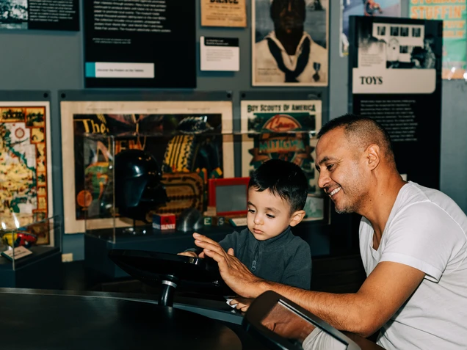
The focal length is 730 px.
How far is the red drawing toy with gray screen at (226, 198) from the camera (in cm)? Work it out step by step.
Opposite edges: (208, 196), (247, 196)
Real span ≈ 19.2 cm
Span in the image = 247 - 208 = 39 px
Depth = focal length * real span / span in the image = 730 * 19.2 / 39 = 359.4 cm
